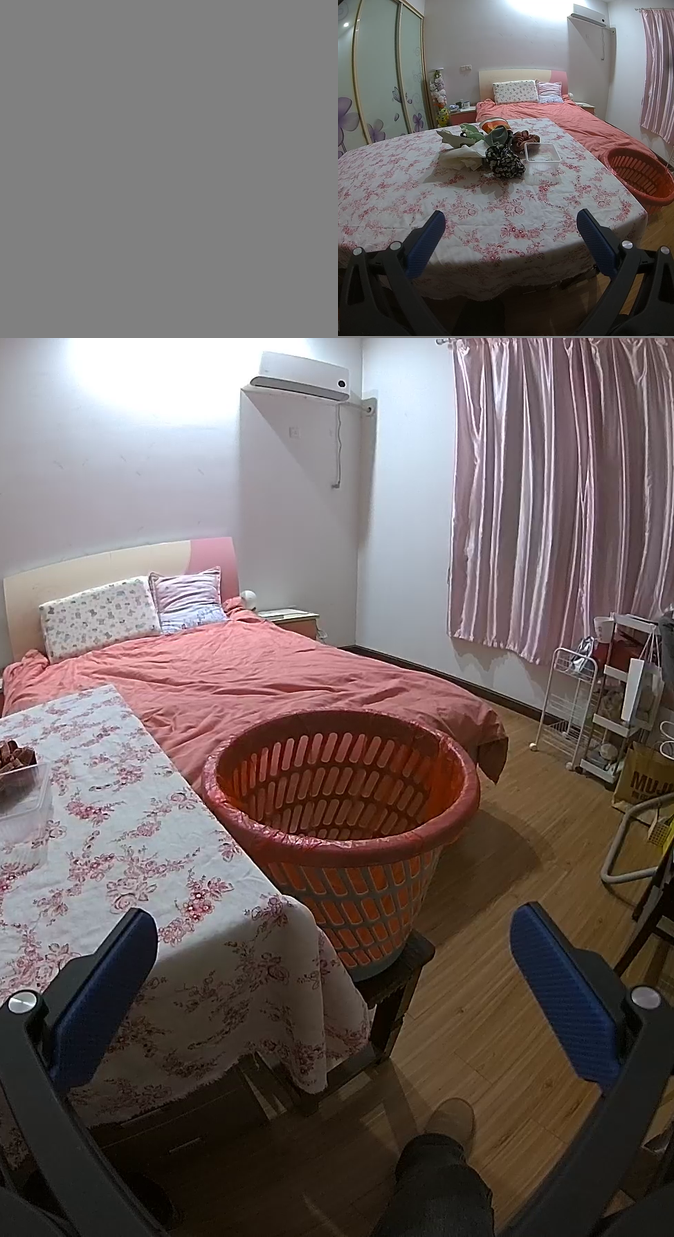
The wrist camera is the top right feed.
Between the floral-clothed table at pixel (409,206) and the spot at (488,106), the one that comes first in depth is the floral-clothed table at pixel (409,206).
The camera's distance to the brown scrunchie at pixel (525,138) comes out to 42.9 centimetres.
The estimated distance from the black-and-white floral cloth ball at pixel (504,161) to the brown scrunchie at pixel (525,138) is 15.7 centimetres.
Given the black-and-white floral cloth ball at pixel (504,161) and the grey-green cloth at pixel (496,135), the farther one from the lens is the grey-green cloth.
The Euclidean distance from the spot at (604,82) to the grey-green cloth at pixel (496,135) measures 325.5 centimetres.
In this image, the depth of the spot at (486,67) is roughly 207.7 centimetres.
